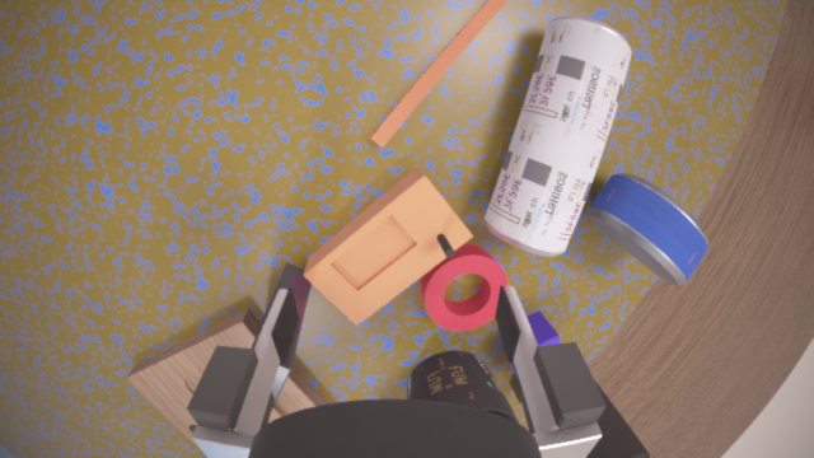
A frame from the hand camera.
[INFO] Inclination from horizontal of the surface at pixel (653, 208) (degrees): 54
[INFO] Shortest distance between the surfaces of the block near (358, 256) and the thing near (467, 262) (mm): 6
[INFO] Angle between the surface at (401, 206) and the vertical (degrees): 89
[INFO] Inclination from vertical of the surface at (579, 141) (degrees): 83
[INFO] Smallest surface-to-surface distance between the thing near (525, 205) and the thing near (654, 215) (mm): 14
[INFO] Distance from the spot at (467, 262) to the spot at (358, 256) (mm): 67
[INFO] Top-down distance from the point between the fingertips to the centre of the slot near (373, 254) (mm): 10
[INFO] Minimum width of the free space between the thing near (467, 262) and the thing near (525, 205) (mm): 18
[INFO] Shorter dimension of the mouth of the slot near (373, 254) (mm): 23
